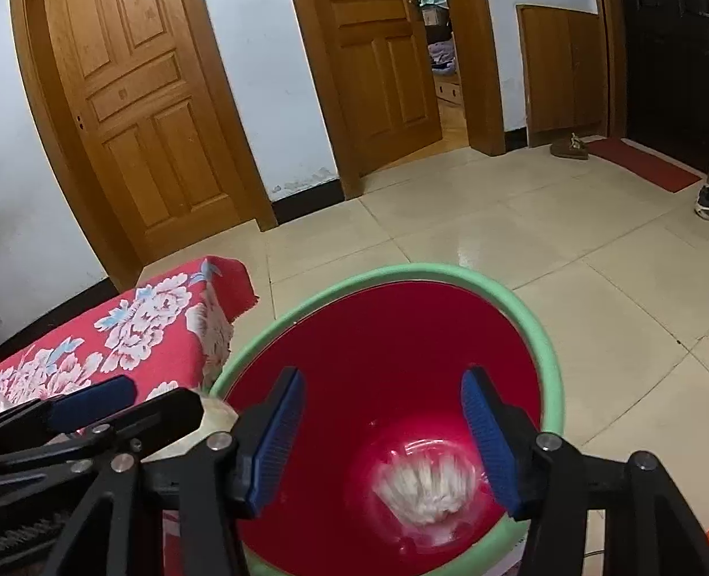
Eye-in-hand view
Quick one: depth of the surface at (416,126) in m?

1.991 meters.

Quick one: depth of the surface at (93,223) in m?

1.377 meters.

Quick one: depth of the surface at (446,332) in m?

0.277 meters.

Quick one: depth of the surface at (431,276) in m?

0.255 meters.

